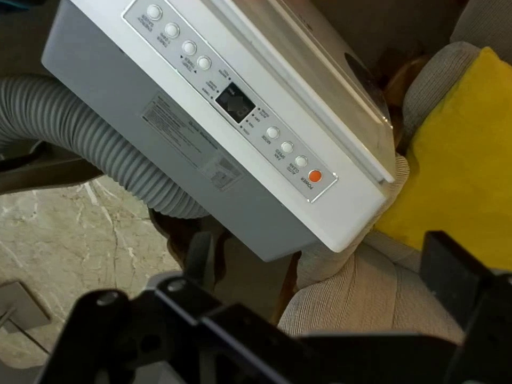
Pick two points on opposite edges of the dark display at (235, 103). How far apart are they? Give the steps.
Real size ≈ 3.9 cm
Edges: (223, 91), (247, 115)
Size in pixels = √((247 − 223)² + (115 − 91)²) = 34 px
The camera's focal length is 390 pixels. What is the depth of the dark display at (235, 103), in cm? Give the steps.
Distance = focal length × real size ÷ size in pixels = 390 × 3.9 ÷ 34 = 44.7 cm
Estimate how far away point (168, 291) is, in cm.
11.2
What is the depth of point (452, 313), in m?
0.138
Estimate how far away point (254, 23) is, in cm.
44.5
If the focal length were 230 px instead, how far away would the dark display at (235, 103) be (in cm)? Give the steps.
Distance = focal length × real size ÷ size in pixels = 230 × 3.9 ÷ 34 = 26.4 cm
